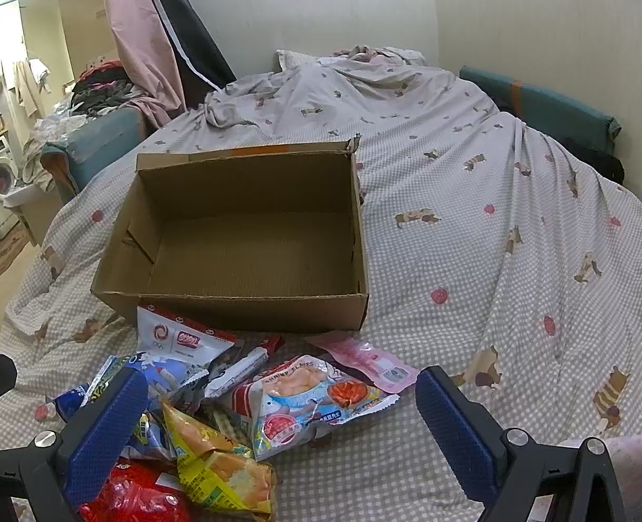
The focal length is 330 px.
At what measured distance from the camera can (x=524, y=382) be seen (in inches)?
9.96

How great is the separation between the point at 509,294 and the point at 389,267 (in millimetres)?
158

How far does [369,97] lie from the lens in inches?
46.95

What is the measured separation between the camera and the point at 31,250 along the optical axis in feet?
4.870

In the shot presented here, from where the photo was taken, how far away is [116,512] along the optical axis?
130 millimetres

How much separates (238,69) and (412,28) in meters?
1.001

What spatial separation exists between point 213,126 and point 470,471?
1.188 metres

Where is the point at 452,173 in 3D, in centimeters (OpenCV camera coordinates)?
(25.9, -17.1, 58.2)

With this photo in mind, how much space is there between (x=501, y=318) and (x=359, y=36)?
1708 mm

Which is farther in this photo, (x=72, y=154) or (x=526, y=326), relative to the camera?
(x=72, y=154)

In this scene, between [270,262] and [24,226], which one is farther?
[24,226]

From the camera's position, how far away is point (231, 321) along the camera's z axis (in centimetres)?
31.0

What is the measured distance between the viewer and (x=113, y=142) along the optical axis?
657 millimetres

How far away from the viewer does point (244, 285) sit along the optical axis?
38.5 centimetres

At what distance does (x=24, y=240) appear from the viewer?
1605mm

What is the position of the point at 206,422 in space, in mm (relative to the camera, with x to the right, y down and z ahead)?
(-92, 134, 232)

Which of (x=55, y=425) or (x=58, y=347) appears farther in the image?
(x=58, y=347)
